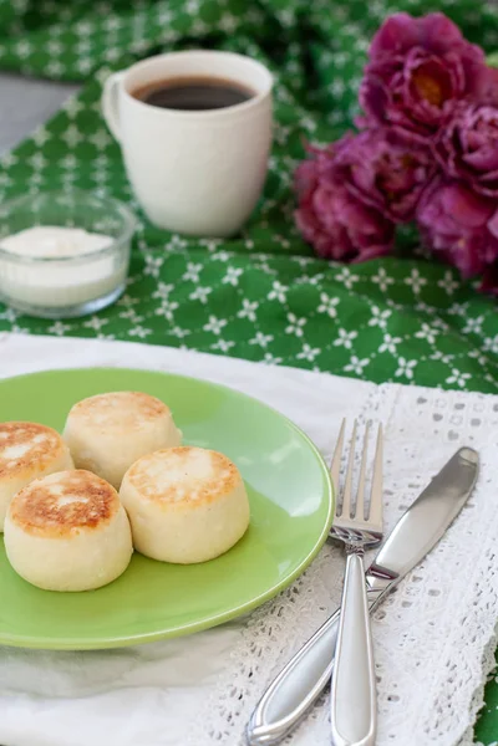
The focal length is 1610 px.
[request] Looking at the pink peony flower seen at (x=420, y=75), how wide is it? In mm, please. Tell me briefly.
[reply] It measures about 70 millimeters.
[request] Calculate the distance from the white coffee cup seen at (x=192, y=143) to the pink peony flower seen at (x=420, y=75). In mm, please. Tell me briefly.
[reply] My estimate is 134 millimeters.
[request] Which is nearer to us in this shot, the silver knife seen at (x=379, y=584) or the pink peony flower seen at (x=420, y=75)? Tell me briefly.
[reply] Should be the silver knife.
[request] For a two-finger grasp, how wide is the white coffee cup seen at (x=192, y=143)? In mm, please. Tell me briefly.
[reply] Roughly 89 millimeters.
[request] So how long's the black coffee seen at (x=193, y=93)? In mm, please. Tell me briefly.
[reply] 72 millimeters end to end.
